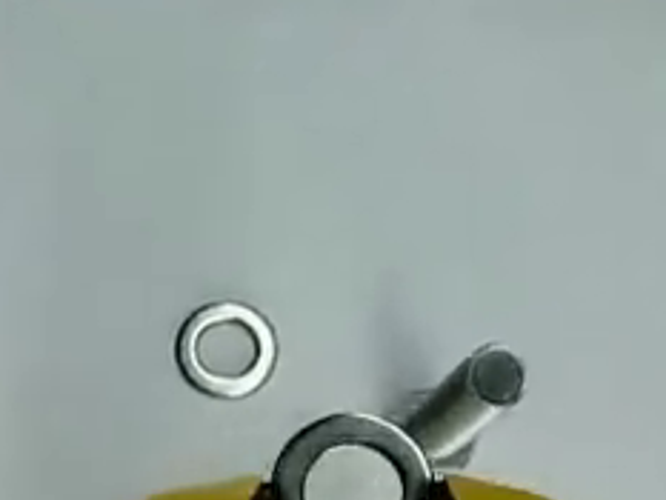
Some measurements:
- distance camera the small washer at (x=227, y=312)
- 8.7 inches.
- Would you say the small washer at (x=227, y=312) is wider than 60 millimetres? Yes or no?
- No.
